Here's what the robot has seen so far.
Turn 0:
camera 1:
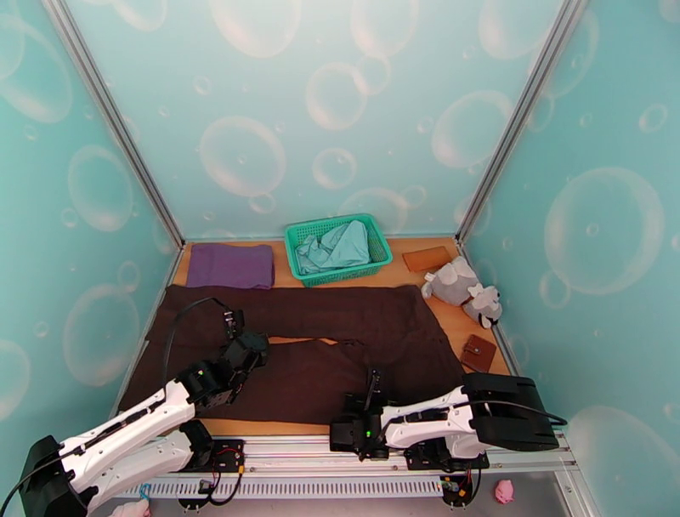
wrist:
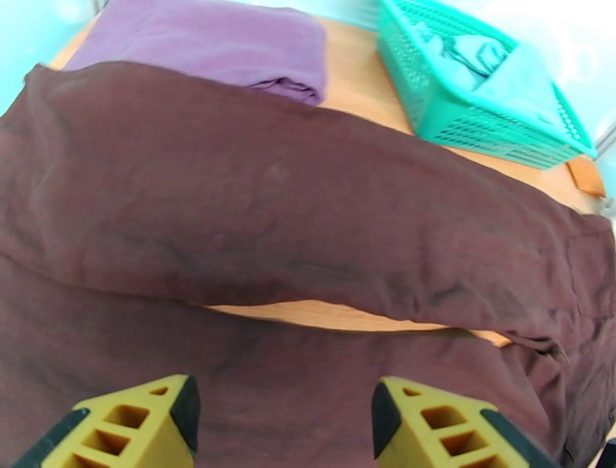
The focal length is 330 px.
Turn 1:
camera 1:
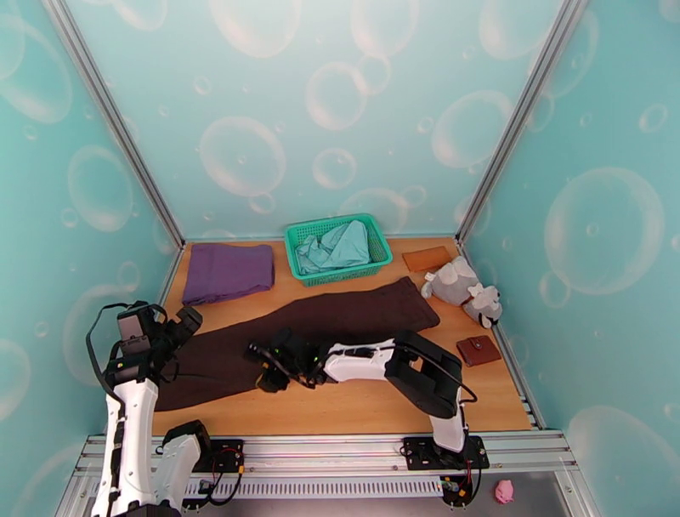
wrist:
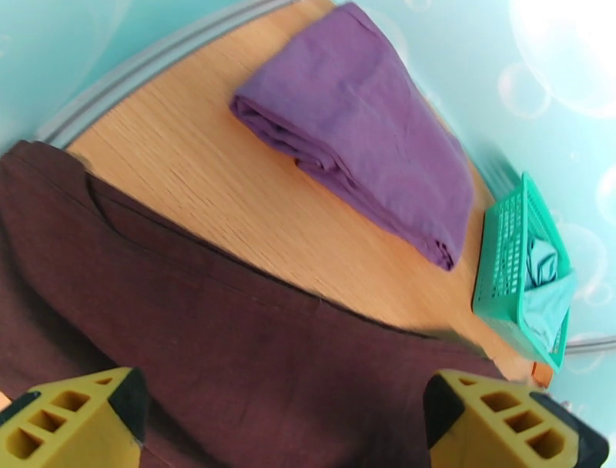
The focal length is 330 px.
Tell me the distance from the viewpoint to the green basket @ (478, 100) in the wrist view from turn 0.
226 millimetres
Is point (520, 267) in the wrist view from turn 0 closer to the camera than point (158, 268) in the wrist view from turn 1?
No
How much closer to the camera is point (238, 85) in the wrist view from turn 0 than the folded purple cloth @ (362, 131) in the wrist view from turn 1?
46 millimetres
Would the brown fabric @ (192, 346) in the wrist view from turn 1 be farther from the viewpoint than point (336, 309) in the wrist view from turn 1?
No
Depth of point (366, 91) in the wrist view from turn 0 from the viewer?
351 millimetres
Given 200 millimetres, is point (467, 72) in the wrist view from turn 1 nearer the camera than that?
No
